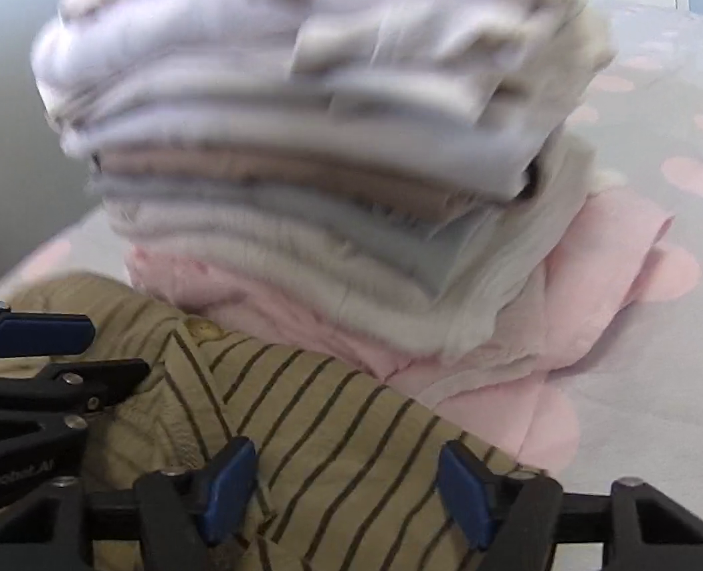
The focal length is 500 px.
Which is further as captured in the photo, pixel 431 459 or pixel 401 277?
pixel 401 277

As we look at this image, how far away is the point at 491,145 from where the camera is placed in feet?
0.449

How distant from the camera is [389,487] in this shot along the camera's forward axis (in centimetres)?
13.6

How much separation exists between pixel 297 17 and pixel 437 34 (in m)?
0.043

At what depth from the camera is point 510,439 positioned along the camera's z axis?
7.85 inches

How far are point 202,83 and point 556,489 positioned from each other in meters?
0.162

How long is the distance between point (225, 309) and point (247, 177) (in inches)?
3.32

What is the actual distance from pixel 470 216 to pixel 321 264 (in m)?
0.064

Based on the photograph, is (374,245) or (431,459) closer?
(431,459)

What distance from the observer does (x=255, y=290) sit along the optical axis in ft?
0.779

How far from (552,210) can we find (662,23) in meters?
0.995

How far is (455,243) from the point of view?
0.591ft

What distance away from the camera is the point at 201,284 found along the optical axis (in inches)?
9.85

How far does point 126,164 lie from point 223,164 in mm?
66

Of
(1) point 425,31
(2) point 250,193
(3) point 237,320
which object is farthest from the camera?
(3) point 237,320

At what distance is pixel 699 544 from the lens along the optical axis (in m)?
0.058

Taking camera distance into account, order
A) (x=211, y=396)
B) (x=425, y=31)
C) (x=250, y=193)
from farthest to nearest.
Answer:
1. (x=250, y=193)
2. (x=211, y=396)
3. (x=425, y=31)

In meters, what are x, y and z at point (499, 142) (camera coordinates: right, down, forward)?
(0.042, -0.042, 0.136)

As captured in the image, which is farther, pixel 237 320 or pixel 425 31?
pixel 237 320

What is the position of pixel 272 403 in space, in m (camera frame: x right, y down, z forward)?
(-0.027, 0.040, 0.167)

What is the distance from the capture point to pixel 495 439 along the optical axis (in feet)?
0.655

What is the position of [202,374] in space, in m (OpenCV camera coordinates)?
(-0.055, 0.032, 0.179)

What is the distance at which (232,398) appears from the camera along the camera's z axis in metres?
0.171
